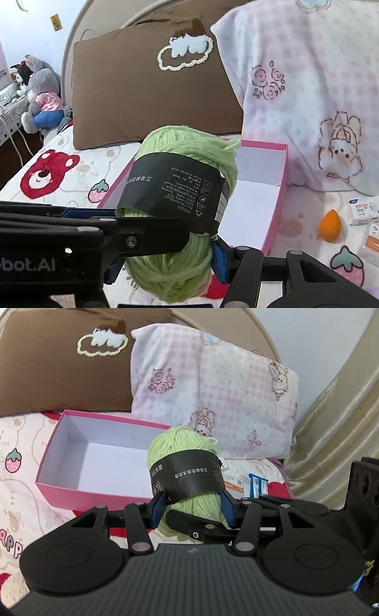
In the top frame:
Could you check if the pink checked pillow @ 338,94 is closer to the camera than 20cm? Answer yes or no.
No
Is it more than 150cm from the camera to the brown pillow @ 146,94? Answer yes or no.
No
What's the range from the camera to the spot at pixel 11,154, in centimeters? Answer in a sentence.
In camera coordinates, the spot at pixel 11,154 has a depth of 105.9cm.
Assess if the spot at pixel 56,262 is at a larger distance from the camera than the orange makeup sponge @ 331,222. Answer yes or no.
No
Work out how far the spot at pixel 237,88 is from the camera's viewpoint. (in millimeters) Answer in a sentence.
The z-distance from the camera to the spot at pixel 237,88 is 495mm.
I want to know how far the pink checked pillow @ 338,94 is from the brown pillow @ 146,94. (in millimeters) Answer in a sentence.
Going straight from the pink checked pillow @ 338,94 to the brown pillow @ 146,94 covers 449mm.
